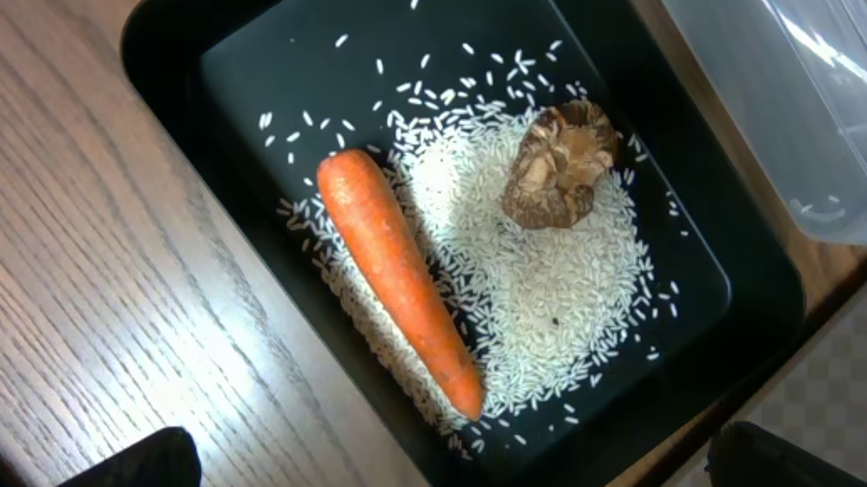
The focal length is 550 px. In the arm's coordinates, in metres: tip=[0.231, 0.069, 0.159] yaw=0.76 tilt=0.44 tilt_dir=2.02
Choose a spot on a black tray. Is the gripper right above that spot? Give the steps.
Black tray: pixel (230, 56)
Spot straight below the gripper: (407, 323)
Offset right in the image ≈ -0.081 m
Offset up in the image ≈ 0.120 m
Image right, in the arm's axes = (cos(yaw), sin(yaw)) = (cos(0.76), sin(0.76)) = (0.725, 0.689)
Image up, in the arm's axes = (-sin(yaw), cos(yaw)) = (-0.689, 0.725)
Move = offset right × image right + offset up × image up = -0.081 × (0.725, 0.689) + 0.120 × (-0.689, 0.725) = (-0.141, 0.031) m
Target = tip + move = (0.231, 0.069) + (-0.141, 0.031) = (0.090, 0.100) m
Length of the move = √((-0.141)² + 0.031²) = 0.144 m
Lined up (within 0.02 m)? 0.144 ≥ 0.02, so no
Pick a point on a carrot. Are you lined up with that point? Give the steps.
Carrot: pixel (354, 187)
Spot straight below the gripper: (407, 323)
Offset right in the image ≈ -0.023 m
Offset up in the image ≈ 0.059 m
Image right, in the arm's axes = (cos(yaw), sin(yaw)) = (cos(0.76), sin(0.76)) = (0.725, 0.689)
Image up, in the arm's axes = (-sin(yaw), cos(yaw)) = (-0.689, 0.725)
Move = offset right × image right + offset up × image up = -0.023 × (0.725, 0.689) + 0.059 × (-0.689, 0.725) = (-0.057, 0.027) m
Target = tip + move = (0.231, 0.069) + (-0.057, 0.027) = (0.174, 0.096) m
Length of the move = √((-0.057)² + 0.027²) = 0.063 m
Lined up (within 0.02 m)? 0.063 ≥ 0.02, so no
